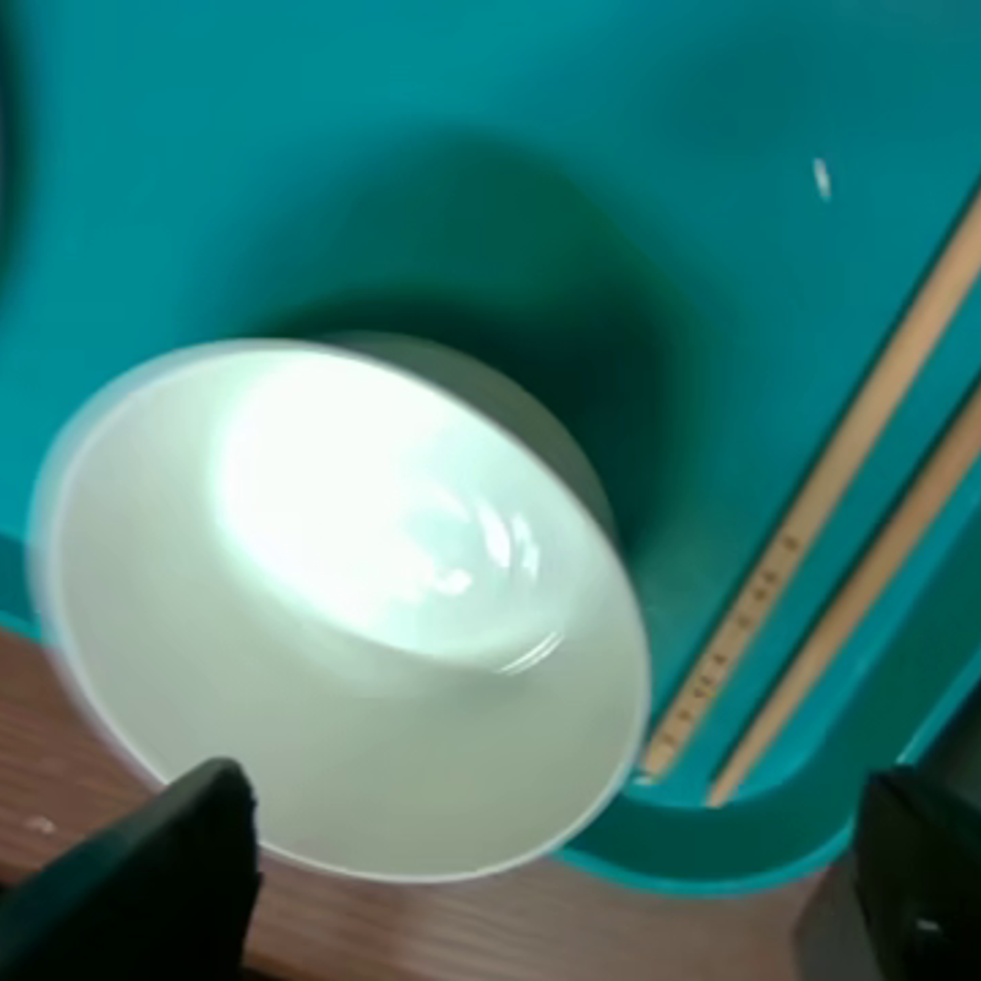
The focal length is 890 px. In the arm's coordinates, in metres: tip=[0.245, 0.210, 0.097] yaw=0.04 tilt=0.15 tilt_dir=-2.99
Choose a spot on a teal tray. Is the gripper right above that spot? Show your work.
Teal tray: pixel (500, 178)
Where the gripper would land: (630, 438)
Offset right in the image ≈ -0.027 m
Offset up in the image ≈ 0.053 m
Image right, in the arm's axes = (cos(yaw), sin(yaw)) = (cos(0.04), sin(0.04)) = (0.999, 0.040)
Image up, in the arm's axes = (-sin(yaw), cos(yaw)) = (-0.040, 0.999)
Move = offset right * image right + offset up * image up = -0.027 * (0.999, 0.040) + 0.053 * (-0.040, 0.999) = (-0.029, 0.052) m
Goal = tip + move = (0.245, 0.210) + (-0.029, 0.052) = (0.216, 0.262) m
Distance to move = sqrt((-0.029)^2 + 0.052^2) = 0.060 m
Lined up (within 0.02 m)? 0.060 >= 0.02, so no
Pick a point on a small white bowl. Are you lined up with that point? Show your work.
Small white bowl: pixel (336, 600)
Where the gripper would land: (630, 438)
Offset right in the image ≈ -0.069 m
Offset up in the image ≈ -0.044 m
Image right, in the arm's axes = (cos(yaw), sin(yaw)) = (cos(0.04), sin(0.04)) = (0.999, 0.040)
Image up, in the arm's axes = (-sin(yaw), cos(yaw)) = (-0.040, 0.999)
Move = offset right * image right + offset up * image up = -0.069 * (0.999, 0.040) + (-0.044) * (-0.040, 0.999) = (-0.067, -0.047) m
Goal = tip + move = (0.245, 0.210) + (-0.067, -0.047) = (0.178, 0.163) m
Distance to move = sqrt((-0.067)^2 + (-0.047)^2) = 0.082 m
Lined up (within 0.02 m)? 0.082 >= 0.02, so no
